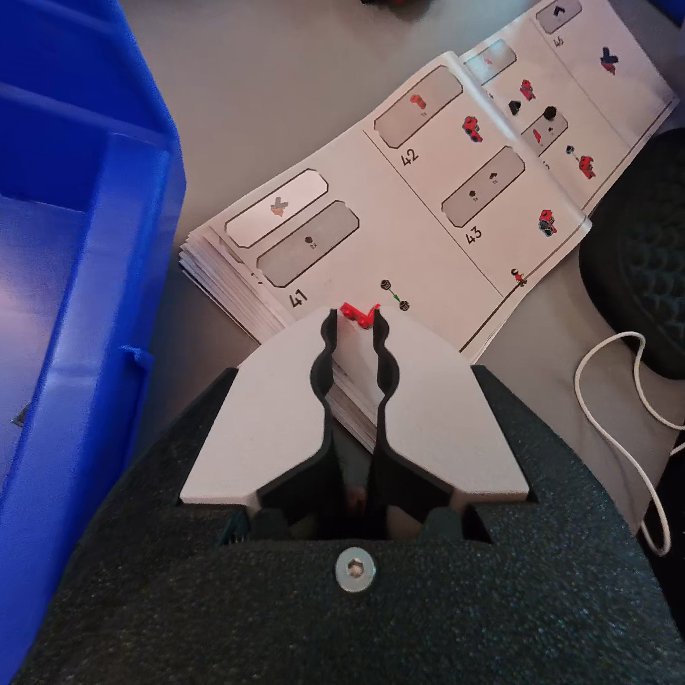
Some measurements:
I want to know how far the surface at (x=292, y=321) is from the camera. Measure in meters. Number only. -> 0.149
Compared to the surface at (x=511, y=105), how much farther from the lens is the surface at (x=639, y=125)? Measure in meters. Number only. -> 0.037
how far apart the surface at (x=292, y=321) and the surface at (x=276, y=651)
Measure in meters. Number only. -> 0.117
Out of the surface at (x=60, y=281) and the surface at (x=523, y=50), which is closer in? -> surface at (x=60, y=281)
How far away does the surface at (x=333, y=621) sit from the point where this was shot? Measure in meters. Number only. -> 0.046
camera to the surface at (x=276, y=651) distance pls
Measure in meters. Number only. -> 0.044
